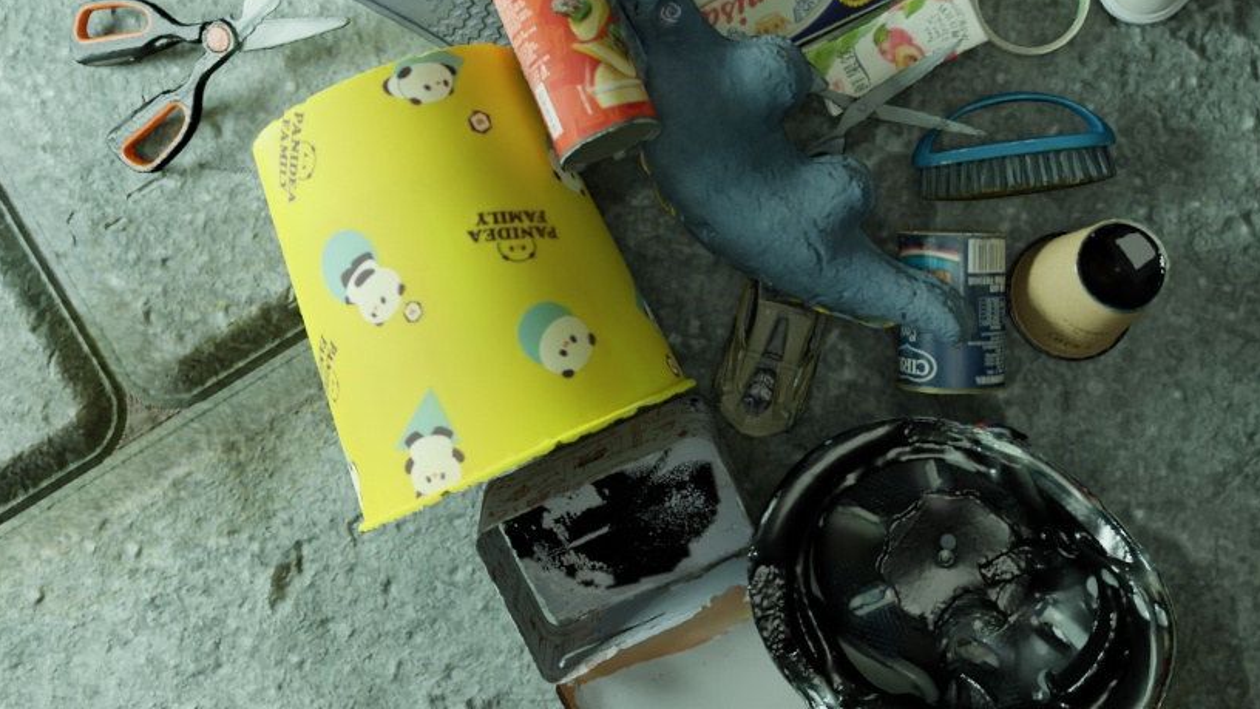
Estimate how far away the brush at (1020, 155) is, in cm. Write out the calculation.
Edge pixels: (913, 155), (1114, 132)
Actual span across the view ≈ 14.3 cm
Span in the image = sqrt((1114 - 913)^2 + (155 - 132)^2) = 202 px
Focal length ≈ 1420 px
Depth = focal length * actual span / span in the image = 1420 * 14.3 / 202 = 100.5 cm
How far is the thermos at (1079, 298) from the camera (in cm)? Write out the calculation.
Edge pixels: (1008, 283), (1165, 283)
Actual span across the view ≈ 10.6 cm
Span in the image = 1165 - 1008 = 157 px
Depth = focal length * actual span / span in the image = 1420 * 10.6 / 157 = 95.9 cm
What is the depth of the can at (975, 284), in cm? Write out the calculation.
Edge pixels: (952, 231), (951, 394)
Actual span across the view ≈ 11.3 cm
Span in the image = sqrt((952 - 951)^2 + (394 - 231)^2) = 163 px
Depth = focal length * actual span / span in the image = 1420 * 11.3 / 163 = 98.4 cm
